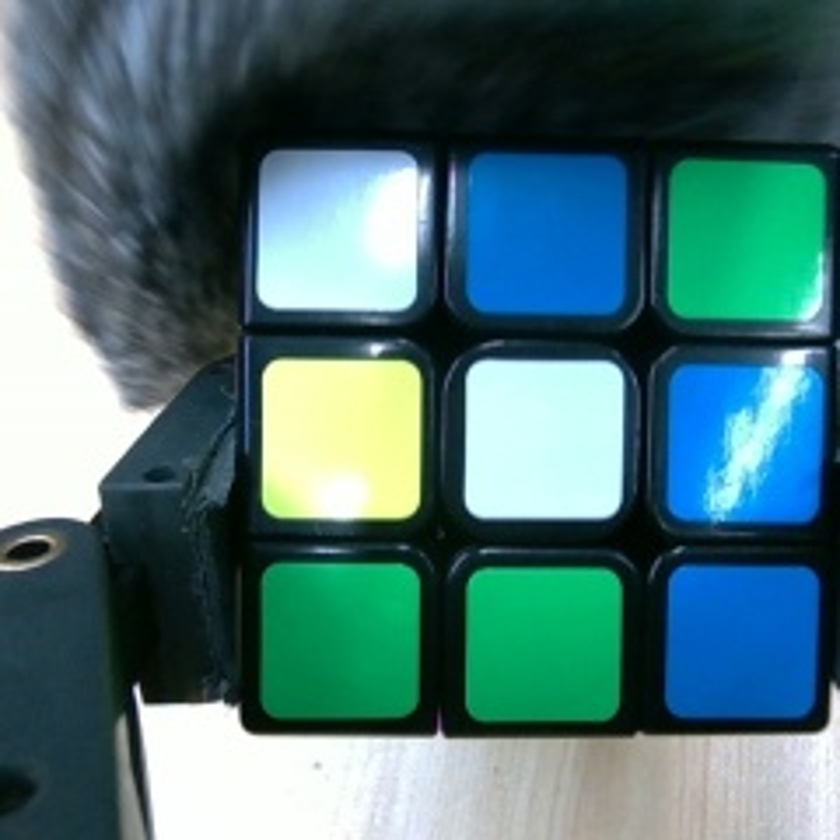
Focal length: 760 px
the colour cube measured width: 63 millimeters
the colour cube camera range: 82 millimeters
